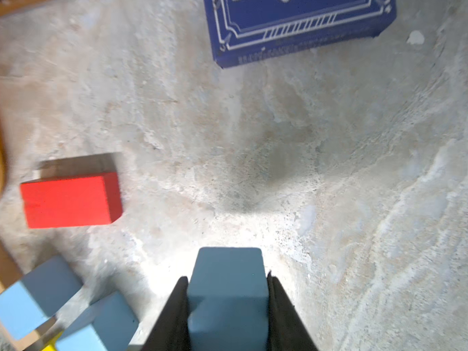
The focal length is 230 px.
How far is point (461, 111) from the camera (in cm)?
12.8
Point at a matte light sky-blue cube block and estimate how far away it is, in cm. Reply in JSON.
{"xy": [96, 340], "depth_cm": 13.8}
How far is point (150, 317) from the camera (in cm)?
16.6
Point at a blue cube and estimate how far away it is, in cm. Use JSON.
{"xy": [33, 299], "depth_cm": 13.9}
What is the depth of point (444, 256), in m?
0.139
